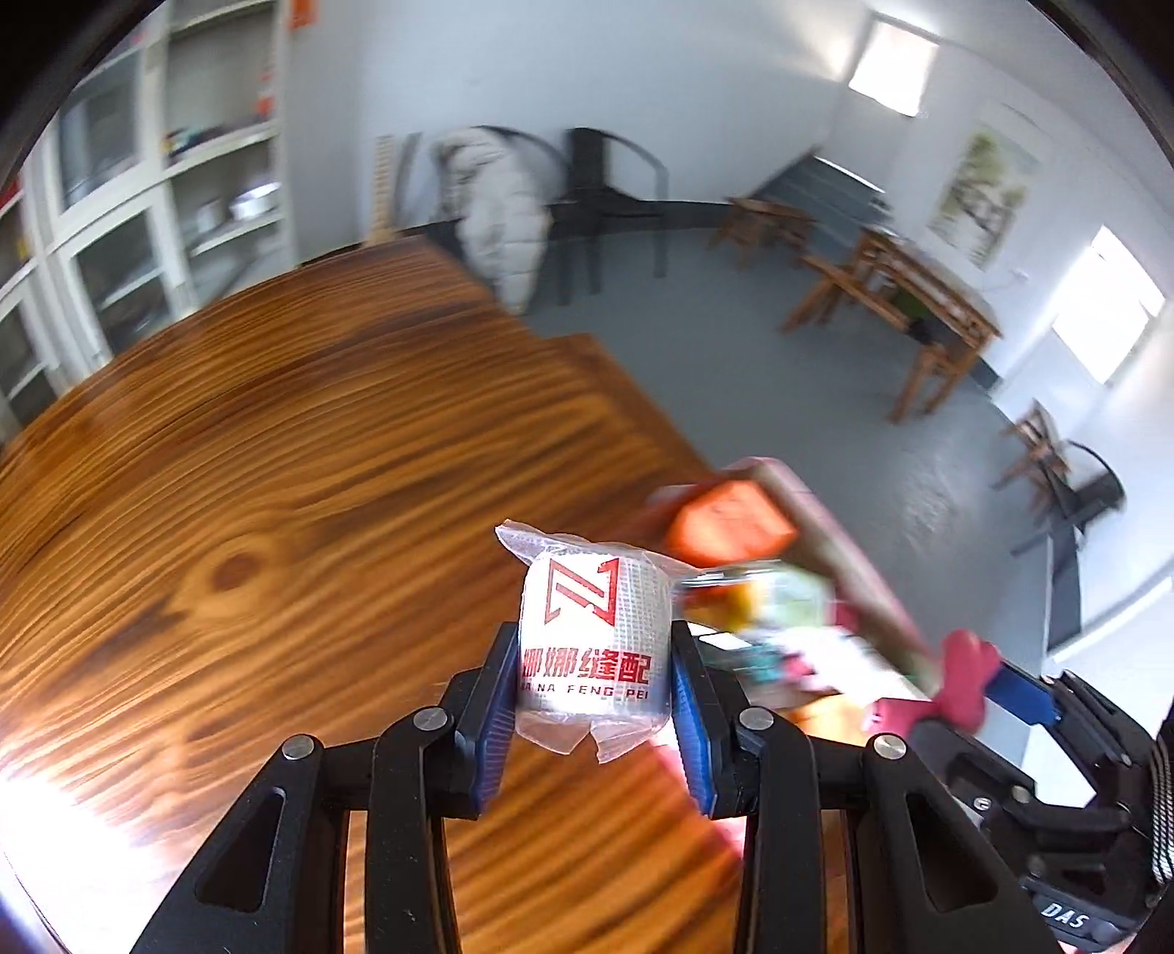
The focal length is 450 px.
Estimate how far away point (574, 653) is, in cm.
9.0
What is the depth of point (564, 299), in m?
1.864
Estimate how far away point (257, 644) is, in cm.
22.1
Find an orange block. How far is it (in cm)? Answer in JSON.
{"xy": [731, 525], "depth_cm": 28.0}
